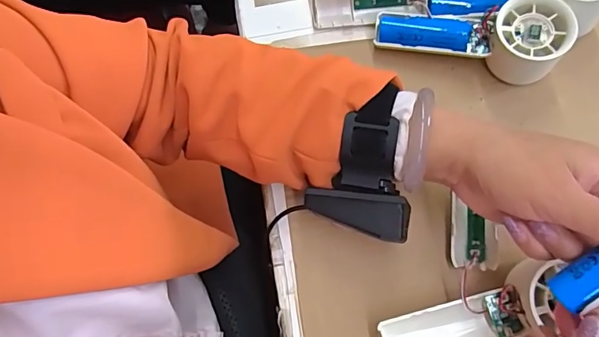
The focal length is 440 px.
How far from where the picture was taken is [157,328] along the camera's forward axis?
28.2 cm

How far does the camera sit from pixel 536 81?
35.5cm

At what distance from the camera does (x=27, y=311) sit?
20.8 centimetres

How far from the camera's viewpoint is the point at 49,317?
8.57 inches

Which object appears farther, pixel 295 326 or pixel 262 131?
pixel 295 326

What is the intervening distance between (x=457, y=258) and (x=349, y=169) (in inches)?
4.35

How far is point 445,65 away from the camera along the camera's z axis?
0.370 m

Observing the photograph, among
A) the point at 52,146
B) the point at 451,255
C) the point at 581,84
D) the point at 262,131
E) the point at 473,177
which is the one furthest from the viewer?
the point at 581,84

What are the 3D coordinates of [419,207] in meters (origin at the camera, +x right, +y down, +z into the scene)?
(0.095, 0.030, 0.346)

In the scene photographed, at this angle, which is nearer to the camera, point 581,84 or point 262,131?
point 262,131

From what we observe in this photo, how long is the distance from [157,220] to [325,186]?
110 mm

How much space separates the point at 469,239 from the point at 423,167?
8.7 cm

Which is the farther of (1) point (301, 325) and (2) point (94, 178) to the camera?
(1) point (301, 325)

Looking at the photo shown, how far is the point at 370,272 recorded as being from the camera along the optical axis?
0.343m

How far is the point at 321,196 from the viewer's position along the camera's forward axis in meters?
0.306

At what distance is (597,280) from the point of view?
227mm

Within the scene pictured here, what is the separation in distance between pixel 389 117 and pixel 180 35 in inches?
6.16

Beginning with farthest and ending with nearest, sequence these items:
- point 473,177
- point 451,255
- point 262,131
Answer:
point 451,255 → point 262,131 → point 473,177

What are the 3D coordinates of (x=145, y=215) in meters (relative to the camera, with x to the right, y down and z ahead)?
(-0.088, 0.026, 0.262)

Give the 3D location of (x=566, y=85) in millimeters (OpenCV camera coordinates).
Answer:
(228, -71, 362)

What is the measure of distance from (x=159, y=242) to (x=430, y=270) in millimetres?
198

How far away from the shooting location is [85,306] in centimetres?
23.0

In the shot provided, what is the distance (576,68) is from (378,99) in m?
0.209
